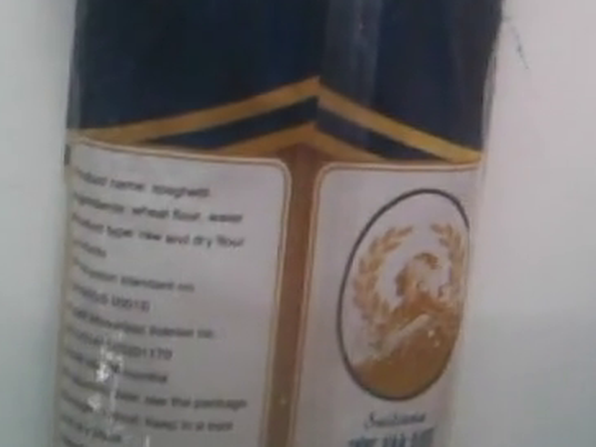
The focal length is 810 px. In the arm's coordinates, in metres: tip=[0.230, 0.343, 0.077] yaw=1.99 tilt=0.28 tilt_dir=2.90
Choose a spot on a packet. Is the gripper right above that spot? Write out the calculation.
Packet: pixel (281, 171)
Spot straight below the gripper: (280, 271)
Gap right in the image ≈ 0.000 m
Gap up in the image ≈ 0.017 m
Image right, in the arm's axes = (cos(yaw), sin(yaw)) = (cos(1.99), sin(1.99)) = (-0.407, 0.913)
Image up, in the arm's axes = (-sin(yaw), cos(yaw)) = (-0.913, -0.407)
Move = gap right · image right + gap up · image up = 0.000 · (-0.407, 0.913) + 0.017 · (-0.913, -0.407) = (-0.016, -0.007) m
Target = tip + move = (0.230, 0.343) + (-0.016, -0.007) = (0.214, 0.336) m
Length of the move = √((-0.016)² + (-0.007)²) = 0.017 m
Lined up (within 0.02 m)? 0.017 < 0.02, so yes
